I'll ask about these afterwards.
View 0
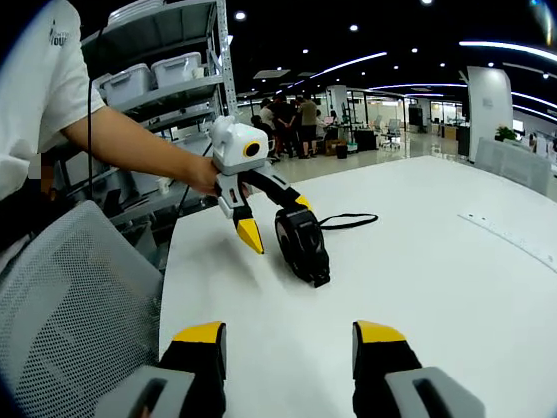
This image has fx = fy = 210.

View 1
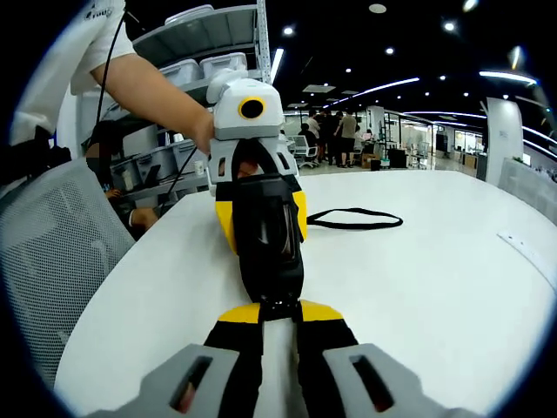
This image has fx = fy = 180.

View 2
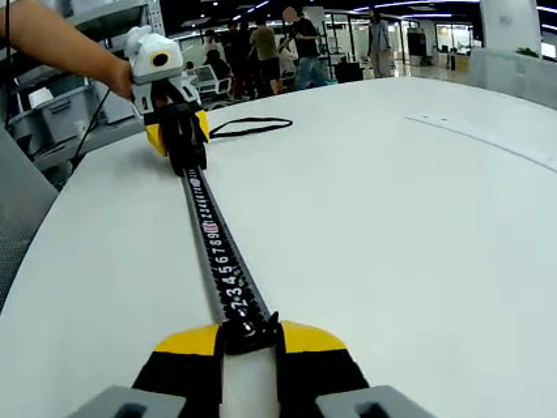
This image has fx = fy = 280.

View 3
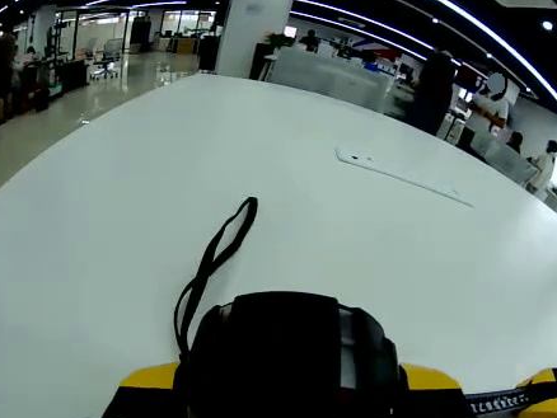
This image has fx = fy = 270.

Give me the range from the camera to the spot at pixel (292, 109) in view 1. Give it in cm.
537.7cm

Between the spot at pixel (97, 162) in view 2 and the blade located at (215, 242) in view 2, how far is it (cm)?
43.0cm

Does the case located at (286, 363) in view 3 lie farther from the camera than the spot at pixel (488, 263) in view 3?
nope

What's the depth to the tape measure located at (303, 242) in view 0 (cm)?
24.7cm

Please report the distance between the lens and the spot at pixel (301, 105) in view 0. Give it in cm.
402.6cm

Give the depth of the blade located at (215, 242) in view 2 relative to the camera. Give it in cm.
18.2cm

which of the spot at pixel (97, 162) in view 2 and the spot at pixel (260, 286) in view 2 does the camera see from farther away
the spot at pixel (97, 162) in view 2

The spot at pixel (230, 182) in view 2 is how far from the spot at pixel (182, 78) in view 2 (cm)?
21.5cm

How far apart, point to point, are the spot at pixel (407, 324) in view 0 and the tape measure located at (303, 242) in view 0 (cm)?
15.5cm

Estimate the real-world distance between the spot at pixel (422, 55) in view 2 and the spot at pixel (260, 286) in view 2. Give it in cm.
681.5cm

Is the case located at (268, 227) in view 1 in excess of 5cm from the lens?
yep

